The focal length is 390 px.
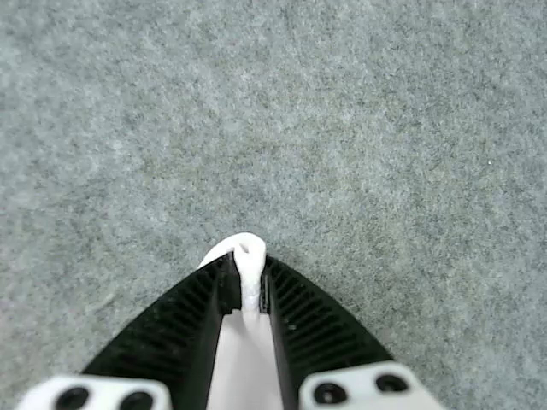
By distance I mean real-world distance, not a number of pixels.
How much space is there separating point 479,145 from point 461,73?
0.114 feet

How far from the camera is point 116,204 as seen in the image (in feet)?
0.460

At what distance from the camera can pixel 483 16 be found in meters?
0.188

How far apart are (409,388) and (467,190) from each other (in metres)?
0.127

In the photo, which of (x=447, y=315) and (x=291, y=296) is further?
(x=447, y=315)

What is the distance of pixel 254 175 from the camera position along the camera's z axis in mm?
153

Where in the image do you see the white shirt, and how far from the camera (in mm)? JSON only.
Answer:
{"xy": [247, 247], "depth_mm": 137}

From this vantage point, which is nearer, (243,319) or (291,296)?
(291,296)

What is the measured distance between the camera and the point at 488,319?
0.168m

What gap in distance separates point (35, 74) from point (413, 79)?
0.504 ft

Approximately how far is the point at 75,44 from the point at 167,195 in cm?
6.6

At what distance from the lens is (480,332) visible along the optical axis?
16.6 cm

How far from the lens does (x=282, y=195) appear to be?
15.4 centimetres

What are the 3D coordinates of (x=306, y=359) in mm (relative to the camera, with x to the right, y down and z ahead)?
(9, 33, 82)

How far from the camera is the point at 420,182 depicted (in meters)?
0.169

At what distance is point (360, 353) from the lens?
3.25 inches

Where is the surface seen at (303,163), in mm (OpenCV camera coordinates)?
(16, -15, 158)
